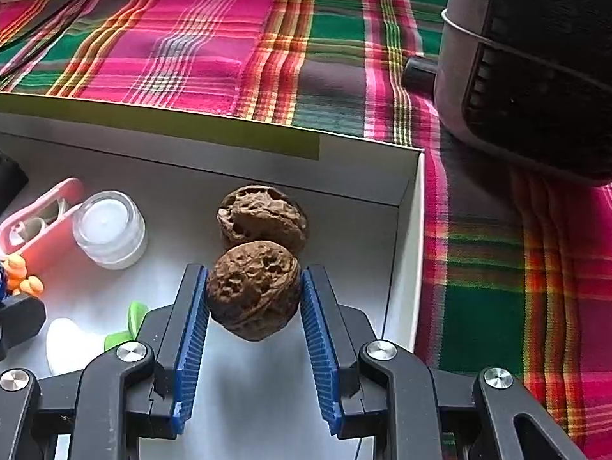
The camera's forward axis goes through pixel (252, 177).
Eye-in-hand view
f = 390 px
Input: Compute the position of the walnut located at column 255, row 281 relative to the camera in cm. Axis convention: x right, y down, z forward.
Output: 0.1, 2.8, 10.6
